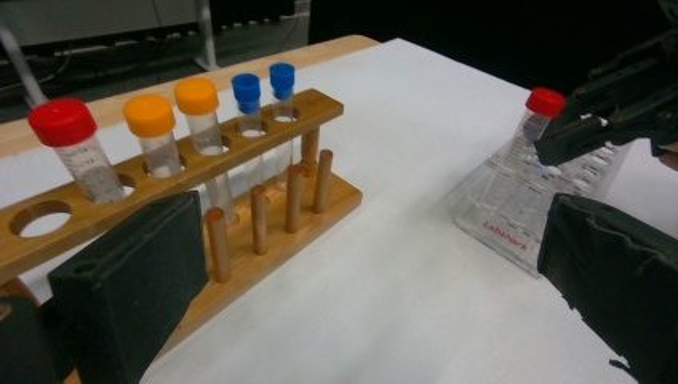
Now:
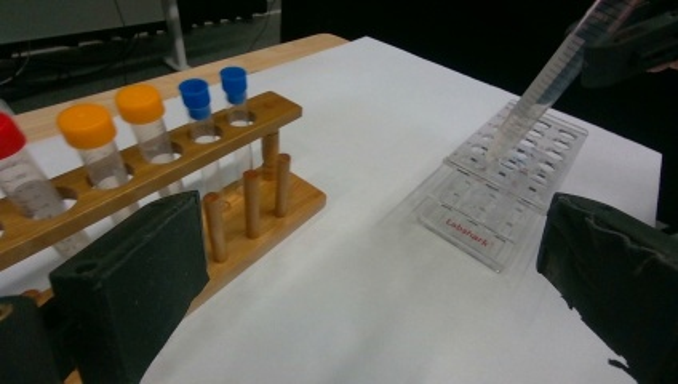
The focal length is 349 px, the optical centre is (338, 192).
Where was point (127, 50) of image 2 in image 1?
[159, 50]
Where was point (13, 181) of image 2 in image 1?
[82, 166]
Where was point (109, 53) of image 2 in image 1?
[143, 53]
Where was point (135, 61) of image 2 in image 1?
[167, 61]
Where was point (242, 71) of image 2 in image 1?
[291, 67]
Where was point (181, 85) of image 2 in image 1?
[233, 79]
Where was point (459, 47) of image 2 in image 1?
[490, 50]
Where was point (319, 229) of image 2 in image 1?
[354, 227]
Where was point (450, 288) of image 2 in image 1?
[487, 291]
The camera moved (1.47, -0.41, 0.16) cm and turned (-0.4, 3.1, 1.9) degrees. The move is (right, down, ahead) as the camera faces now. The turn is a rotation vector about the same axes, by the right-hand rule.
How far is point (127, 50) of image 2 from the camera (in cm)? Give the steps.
In image 1: (159, 50)
Lens distortion: small
Without the rotation = (159, 50) rotated by (0.4, -3.1, -1.9) degrees = (129, 49)
Shift in x = 129 - 127 = 2 px, too small to triangulate
Depth by eye ~ 182.9 cm
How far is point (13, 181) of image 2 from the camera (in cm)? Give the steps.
In image 1: (82, 166)
Lens distortion: small
Without the rotation = (82, 166) rotated by (0.4, -3.1, -1.9) degrees = (51, 172)
Shift in x = 51 - 13 = 38 px
Pixels from centre = 51 - 338 = -287 px
Depth = (focal length * move right - pixels from centre * move ahead) / shift = (349 * 1.47 - (-287) * 0.16) / 38 = (513.03 - (-45.92)) / 38 = 558.95 / 38 = 14.7 cm
